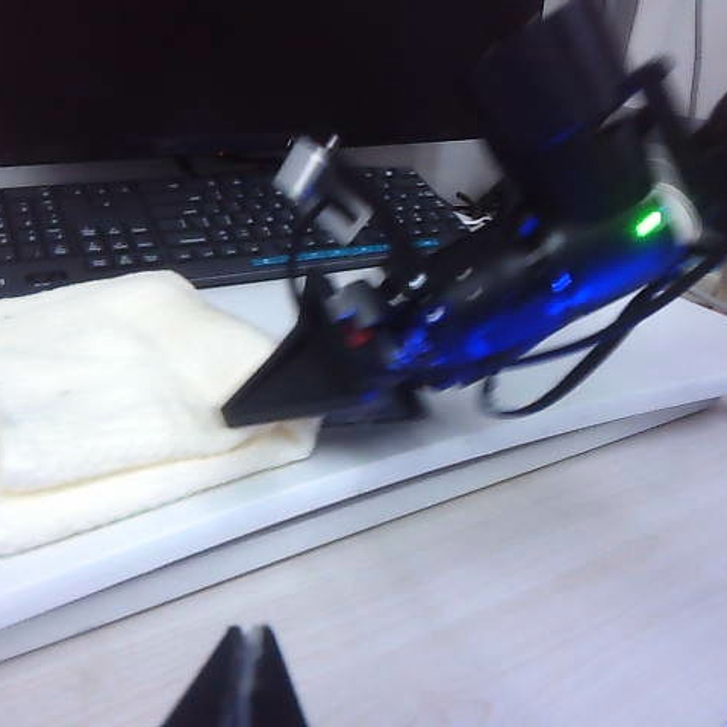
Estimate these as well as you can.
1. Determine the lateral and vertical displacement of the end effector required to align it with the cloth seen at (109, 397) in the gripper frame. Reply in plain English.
Shift 0.091 m to the left and 0.090 m down.
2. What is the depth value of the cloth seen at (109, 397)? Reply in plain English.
Its depth is about 0.322 m.
